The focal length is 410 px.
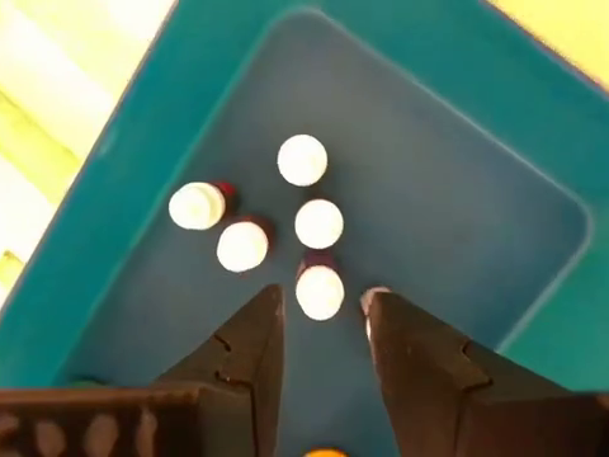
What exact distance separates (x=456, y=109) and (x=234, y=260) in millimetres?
112

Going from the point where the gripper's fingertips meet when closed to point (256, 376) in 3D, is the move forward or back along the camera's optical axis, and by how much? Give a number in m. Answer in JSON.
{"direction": "back", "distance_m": 0.050}

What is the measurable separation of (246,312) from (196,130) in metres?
0.117

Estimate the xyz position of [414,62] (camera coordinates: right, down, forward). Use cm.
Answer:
(4.5, -6.9, 17.2)

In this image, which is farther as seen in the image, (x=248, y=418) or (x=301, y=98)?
(x=301, y=98)

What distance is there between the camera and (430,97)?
0.572 ft

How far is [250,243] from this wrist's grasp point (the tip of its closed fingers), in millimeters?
47

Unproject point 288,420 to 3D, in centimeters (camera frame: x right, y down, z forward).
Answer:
(-0.8, 9.4, 20.0)

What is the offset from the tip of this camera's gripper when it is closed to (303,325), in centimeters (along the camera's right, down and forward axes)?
(-0.8, 2.5, 8.2)

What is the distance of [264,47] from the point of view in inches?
6.81

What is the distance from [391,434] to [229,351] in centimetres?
16.4

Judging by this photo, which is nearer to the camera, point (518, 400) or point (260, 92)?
point (518, 400)

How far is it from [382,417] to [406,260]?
7.8 centimetres

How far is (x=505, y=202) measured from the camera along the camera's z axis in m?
0.181

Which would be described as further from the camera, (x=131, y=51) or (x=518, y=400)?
(x=131, y=51)

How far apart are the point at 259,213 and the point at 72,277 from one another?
91 mm

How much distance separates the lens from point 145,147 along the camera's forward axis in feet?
0.578

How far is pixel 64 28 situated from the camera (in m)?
0.174

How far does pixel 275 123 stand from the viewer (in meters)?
0.177

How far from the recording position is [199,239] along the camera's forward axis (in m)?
0.186

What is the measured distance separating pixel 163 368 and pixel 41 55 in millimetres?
153

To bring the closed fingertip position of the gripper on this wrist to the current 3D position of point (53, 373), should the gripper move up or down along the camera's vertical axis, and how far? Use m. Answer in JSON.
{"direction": "down", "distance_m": 0.052}

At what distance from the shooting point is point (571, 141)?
173 mm

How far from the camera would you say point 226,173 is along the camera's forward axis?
0.595ft

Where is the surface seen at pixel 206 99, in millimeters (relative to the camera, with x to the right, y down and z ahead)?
(-42, -55, 176)
